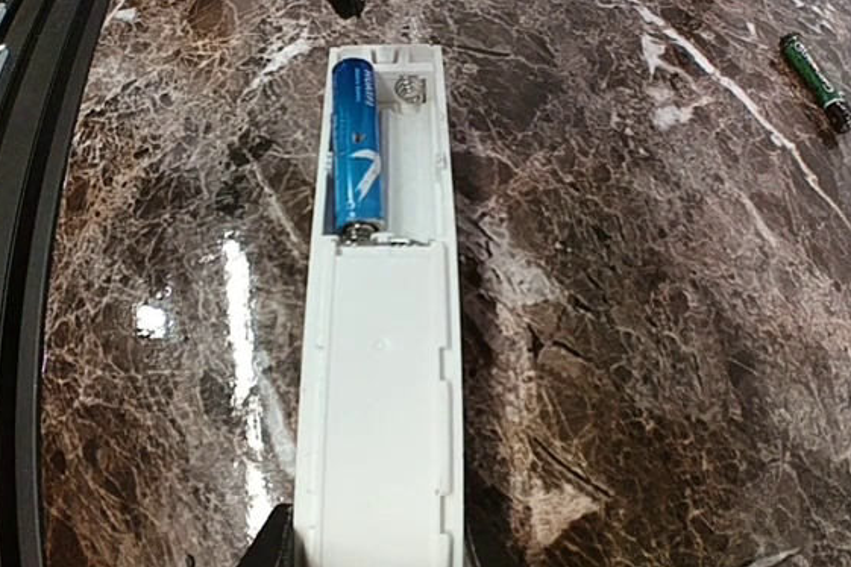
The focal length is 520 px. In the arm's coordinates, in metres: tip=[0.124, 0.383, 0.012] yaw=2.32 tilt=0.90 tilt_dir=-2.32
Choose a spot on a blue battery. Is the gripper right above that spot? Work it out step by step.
Blue battery: at (355, 132)
Spot straight below the gripper: (378, 530)
Gap right in the picture ≈ -0.002 m
Gap up in the picture ≈ 0.080 m
Picture right, in the arm's axes = (cos(yaw), sin(yaw)) = (cos(2.32), sin(2.32)) = (-0.681, 0.732)
Picture up, in the arm's axes = (-sin(yaw), cos(yaw)) = (-0.732, -0.681)
Move = gap right × picture right + gap up × picture up = -0.002 × (-0.681, 0.732) + 0.080 × (-0.732, -0.681) = (-0.057, -0.056) m
New position = tip + move = (0.124, 0.383) + (-0.057, -0.056) = (0.067, 0.327) m
Length of the move = √((-0.057)² + (-0.056)²) = 0.080 m
Lined up (within 0.02 m)? 0.080 ≥ 0.02, so no
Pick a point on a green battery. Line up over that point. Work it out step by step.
Green battery: at (794, 46)
Spot straight below the gripper: (378, 530)
Gap right in the picture ≈ 0.154 m
Gap up in the picture ≈ 0.136 m
Picture right, in the arm's axes = (cos(yaw), sin(yaw)) = (cos(2.32), sin(2.32)) = (-0.681, 0.732)
Picture up, in the arm's axes = (-sin(yaw), cos(yaw)) = (-0.732, -0.681)
Move = gap right × picture right + gap up × picture up = 0.154 × (-0.681, 0.732) + 0.136 × (-0.732, -0.681) = (-0.204, 0.020) m
New position = tip + move = (0.124, 0.383) + (-0.204, 0.020) = (-0.080, 0.403) m
Length of the move = √((-0.204)² + 0.020²) = 0.205 m
Already lined up (within 0.02 m)? 0.205 ≥ 0.02, so no
